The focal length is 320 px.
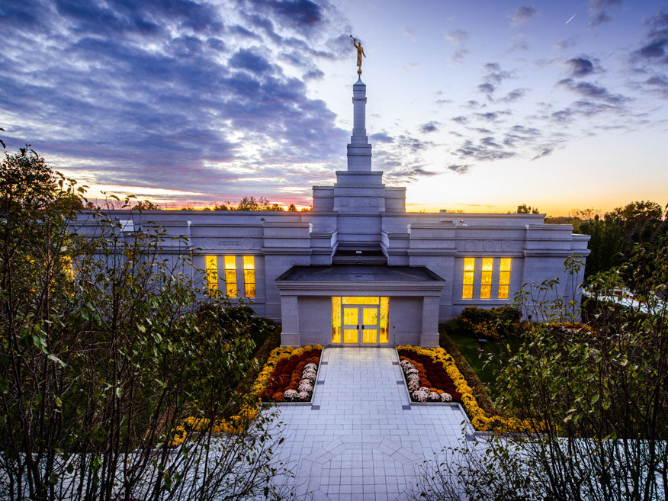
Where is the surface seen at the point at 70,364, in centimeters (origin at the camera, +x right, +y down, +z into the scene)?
(-402, 173, 475)

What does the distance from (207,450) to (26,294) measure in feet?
10.9

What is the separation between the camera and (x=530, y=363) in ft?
17.0

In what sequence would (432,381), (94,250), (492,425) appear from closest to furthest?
(94,250) → (492,425) → (432,381)

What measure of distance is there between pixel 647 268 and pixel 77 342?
25.2 ft

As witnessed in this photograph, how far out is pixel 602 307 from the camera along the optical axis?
16.1 feet

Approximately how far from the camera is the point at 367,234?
25986 millimetres

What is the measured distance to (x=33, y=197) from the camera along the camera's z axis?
4065 millimetres

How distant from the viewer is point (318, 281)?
16.2 metres

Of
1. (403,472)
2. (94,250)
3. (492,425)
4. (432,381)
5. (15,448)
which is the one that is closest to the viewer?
(15,448)

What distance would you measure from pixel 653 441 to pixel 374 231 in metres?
22.0

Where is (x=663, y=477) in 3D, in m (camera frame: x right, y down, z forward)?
(4.20, 2.91, 4.33)

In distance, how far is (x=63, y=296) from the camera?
3.93 meters

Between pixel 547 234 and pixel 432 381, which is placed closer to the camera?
pixel 432 381

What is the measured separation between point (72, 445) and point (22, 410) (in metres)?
0.89

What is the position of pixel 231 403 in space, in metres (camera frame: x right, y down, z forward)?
(-1.65, 2.44, 5.11)

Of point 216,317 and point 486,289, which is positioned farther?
point 486,289

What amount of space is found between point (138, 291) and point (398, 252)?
17.5 metres

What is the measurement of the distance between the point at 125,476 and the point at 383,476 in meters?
6.94

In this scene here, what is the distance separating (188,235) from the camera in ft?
63.3

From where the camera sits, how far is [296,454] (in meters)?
9.55

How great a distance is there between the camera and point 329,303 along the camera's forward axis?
55.0ft
